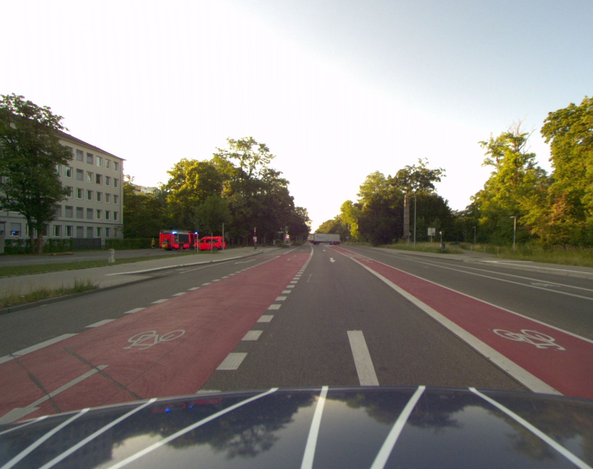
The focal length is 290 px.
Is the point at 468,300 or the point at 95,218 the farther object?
the point at 95,218

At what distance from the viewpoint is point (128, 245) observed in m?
49.9

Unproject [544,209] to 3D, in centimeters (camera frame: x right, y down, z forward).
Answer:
(2575, -254, 2719)

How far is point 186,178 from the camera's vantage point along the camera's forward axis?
2430 inches

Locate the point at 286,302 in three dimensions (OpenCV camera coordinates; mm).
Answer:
(-217, 1845, 7760)

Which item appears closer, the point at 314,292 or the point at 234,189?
the point at 314,292

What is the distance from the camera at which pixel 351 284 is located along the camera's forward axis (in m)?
10.4

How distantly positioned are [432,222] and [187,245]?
47.2 m

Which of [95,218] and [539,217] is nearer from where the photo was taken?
[539,217]

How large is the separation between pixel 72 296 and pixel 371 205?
206 ft

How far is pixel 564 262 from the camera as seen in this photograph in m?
17.7

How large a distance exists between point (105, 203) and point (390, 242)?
5833 cm

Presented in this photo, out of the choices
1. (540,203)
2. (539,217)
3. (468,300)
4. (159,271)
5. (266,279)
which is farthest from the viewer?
(540,203)

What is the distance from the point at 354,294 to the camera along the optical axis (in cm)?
865

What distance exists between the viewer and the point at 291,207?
5796 cm

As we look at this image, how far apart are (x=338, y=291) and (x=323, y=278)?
9.53 feet

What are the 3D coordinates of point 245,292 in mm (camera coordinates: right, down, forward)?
(-1629, 1910, 9662)

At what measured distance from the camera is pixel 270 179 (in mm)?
65168

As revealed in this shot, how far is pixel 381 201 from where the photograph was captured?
6505 centimetres

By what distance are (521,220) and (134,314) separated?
40.1m

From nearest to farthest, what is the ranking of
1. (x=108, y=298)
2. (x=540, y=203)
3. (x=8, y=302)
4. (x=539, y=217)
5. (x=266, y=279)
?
(x=8, y=302), (x=108, y=298), (x=266, y=279), (x=539, y=217), (x=540, y=203)

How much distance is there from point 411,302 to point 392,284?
303 centimetres

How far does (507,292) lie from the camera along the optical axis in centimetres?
866
